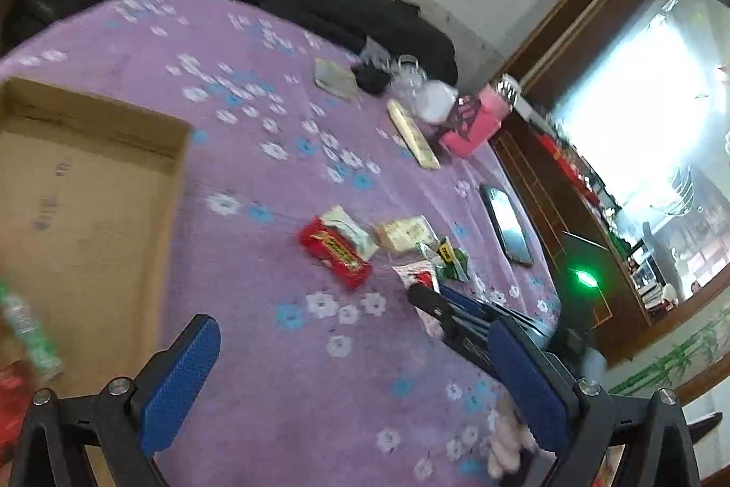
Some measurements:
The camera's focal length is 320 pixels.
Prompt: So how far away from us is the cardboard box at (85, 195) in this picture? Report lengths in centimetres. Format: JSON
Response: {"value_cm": 16.9}

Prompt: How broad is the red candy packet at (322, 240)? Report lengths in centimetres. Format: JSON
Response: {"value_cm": 2.7}

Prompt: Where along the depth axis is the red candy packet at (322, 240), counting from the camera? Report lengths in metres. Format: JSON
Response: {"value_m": 0.261}

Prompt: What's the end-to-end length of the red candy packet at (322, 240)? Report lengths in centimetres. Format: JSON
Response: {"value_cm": 6.5}

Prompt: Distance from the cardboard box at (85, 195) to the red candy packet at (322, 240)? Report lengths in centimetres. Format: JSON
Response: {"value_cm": 19.0}

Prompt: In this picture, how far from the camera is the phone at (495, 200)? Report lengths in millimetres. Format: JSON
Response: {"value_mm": 529}

